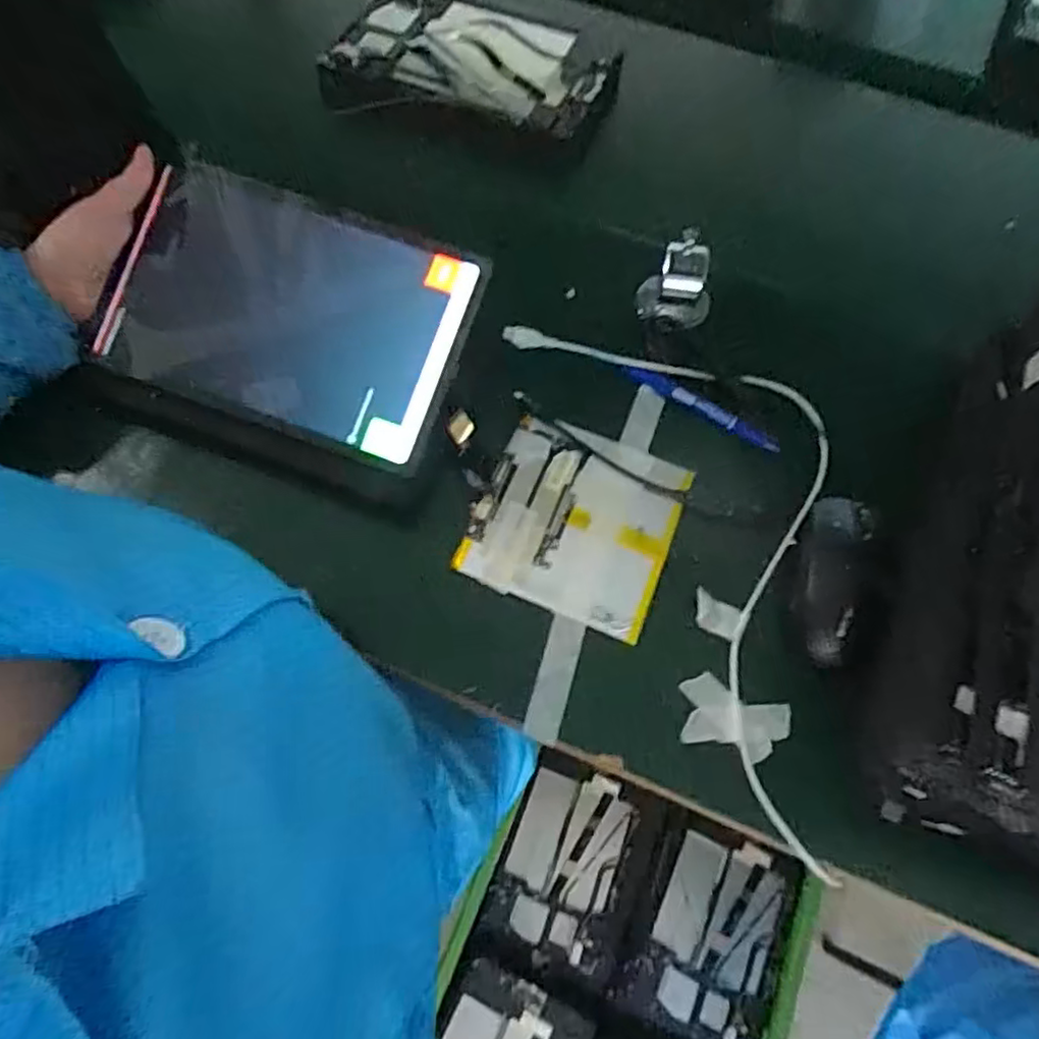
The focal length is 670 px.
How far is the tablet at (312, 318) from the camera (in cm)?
43.5
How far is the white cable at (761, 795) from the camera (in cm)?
43.5
